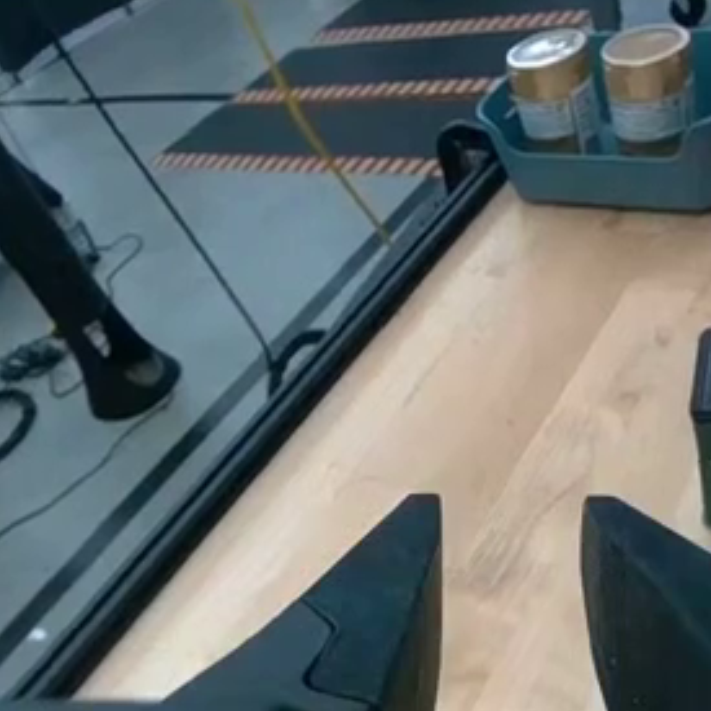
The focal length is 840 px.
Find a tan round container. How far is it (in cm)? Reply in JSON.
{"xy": [645, 53], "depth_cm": 55.7}
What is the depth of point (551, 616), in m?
0.40
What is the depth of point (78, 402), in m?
2.21
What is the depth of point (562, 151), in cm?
62.8
